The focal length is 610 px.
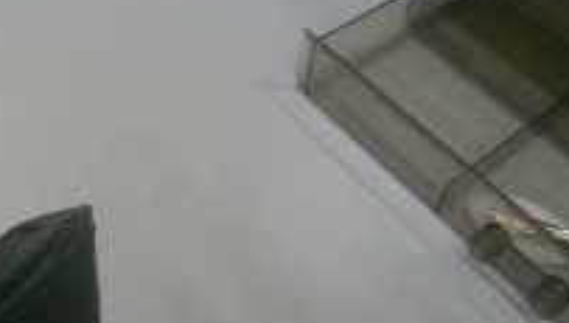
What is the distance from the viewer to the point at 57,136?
227mm

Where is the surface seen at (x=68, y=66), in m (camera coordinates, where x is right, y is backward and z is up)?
(-0.088, -0.251, 0.038)

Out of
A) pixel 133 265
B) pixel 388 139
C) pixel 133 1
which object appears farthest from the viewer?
pixel 133 1

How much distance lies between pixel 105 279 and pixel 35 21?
131 millimetres

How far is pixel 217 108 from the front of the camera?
244mm

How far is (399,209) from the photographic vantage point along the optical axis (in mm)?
222

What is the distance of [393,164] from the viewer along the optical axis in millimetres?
227

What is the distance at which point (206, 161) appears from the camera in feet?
0.743

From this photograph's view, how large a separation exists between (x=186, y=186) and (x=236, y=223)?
24 mm

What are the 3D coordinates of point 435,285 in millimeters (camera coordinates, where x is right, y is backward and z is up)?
(51, -203, -42)

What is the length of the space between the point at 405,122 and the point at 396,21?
78 mm

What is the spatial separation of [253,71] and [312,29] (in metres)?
0.040

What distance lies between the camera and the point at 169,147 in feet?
0.750

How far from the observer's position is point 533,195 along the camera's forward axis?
9.12 inches

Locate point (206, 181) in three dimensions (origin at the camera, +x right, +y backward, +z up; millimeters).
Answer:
(-28, -221, -7)

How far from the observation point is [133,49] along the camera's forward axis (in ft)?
0.855

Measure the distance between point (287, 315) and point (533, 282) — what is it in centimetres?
7.8

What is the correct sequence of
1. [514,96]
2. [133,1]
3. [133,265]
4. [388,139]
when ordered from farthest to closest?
1. [133,1]
2. [514,96]
3. [388,139]
4. [133,265]

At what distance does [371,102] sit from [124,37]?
0.113 meters

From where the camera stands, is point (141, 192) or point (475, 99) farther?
point (475, 99)

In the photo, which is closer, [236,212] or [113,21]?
[236,212]

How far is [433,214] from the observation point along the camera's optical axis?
22.1cm
